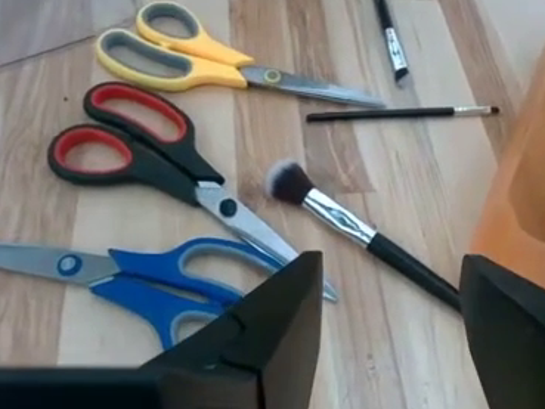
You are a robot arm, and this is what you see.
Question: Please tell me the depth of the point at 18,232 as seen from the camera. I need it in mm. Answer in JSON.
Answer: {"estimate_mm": 279}

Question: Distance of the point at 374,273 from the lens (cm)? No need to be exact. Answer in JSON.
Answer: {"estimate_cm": 27}

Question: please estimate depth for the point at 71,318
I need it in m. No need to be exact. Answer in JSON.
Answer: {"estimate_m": 0.26}

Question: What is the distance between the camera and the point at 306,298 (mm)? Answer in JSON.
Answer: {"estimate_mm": 85}

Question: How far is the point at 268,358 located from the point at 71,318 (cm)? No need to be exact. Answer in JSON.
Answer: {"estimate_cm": 22}

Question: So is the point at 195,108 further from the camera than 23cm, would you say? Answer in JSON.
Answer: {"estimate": true}

